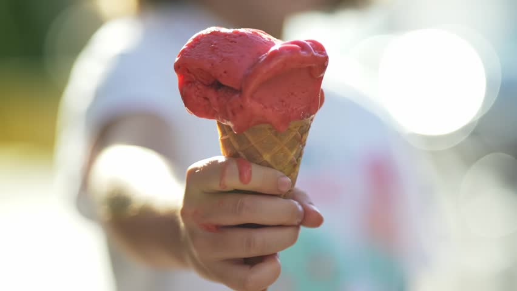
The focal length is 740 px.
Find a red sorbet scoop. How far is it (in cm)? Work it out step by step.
Position in the image: (250, 78)
Endpoints: (175, 71), (321, 83)
Size in the image = √((321 − 175)² + (83 − 71)²) = 146 px
True size ≈ 8.1 cm
Depth = focal length × true size ÷ size in the image = 740 × 8.1 ÷ 146 = 41.1 cm
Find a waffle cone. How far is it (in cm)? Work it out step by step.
Position in the image: (268, 146)
Endpoints: (219, 141), (302, 148)
Size in the image = √((302 − 219)² + (148 − 141)²) = 83 px
True size ≈ 4.8 cm
Depth = focal length × true size ÷ size in the image = 740 × 4.8 ÷ 83 = 42.8 cm
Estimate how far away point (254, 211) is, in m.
0.405
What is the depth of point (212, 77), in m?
0.414
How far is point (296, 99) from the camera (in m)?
0.413
